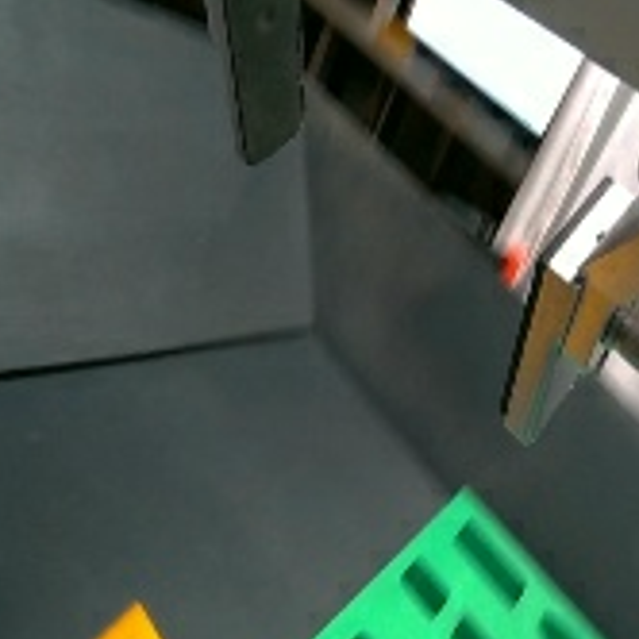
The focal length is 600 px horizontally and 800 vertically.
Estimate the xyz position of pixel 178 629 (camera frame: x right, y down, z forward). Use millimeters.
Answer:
(-76, 126, 323)

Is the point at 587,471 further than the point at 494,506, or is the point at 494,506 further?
the point at 494,506

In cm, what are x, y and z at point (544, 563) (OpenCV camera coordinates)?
(19.1, 15.6, 48.9)

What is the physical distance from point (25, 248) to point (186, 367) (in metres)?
0.136

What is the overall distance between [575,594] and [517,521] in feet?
0.209

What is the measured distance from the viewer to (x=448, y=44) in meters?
2.056

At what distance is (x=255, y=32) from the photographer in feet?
0.486

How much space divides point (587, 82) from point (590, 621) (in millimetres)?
370

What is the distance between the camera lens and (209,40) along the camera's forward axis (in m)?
0.558

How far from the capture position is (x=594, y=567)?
18.51 inches

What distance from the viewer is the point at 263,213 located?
58.3 centimetres

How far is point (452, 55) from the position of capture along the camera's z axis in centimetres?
205.0

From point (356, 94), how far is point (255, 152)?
9.391 ft

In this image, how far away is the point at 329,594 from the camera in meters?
0.390

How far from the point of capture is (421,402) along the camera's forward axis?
557 millimetres

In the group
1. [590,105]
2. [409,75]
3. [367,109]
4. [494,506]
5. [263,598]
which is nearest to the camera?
[263,598]

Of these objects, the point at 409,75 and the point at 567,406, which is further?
the point at 409,75

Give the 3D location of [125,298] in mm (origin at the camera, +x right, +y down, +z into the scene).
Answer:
(-141, -11, 450)

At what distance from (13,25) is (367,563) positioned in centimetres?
36.5

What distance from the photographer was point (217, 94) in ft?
1.821

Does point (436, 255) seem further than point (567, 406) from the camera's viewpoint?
Yes

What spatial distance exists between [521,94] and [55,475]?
1.894m

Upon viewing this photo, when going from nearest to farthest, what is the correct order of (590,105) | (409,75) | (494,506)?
1. (494,506)
2. (590,105)
3. (409,75)
